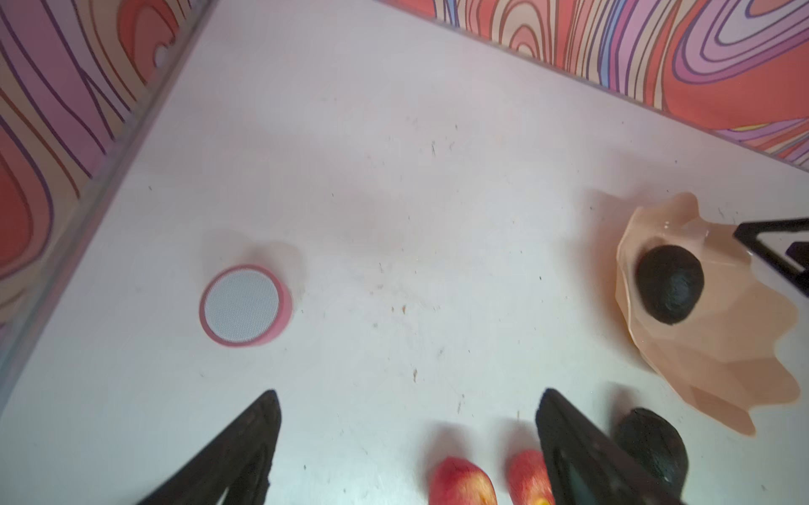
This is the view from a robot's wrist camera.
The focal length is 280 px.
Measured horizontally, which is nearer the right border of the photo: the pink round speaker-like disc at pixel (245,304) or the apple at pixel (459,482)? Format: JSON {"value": "the apple"}
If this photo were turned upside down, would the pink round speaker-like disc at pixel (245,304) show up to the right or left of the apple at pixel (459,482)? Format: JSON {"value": "right"}
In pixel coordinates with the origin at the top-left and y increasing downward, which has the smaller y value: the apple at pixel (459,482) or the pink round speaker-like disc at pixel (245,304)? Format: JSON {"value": "the pink round speaker-like disc"}
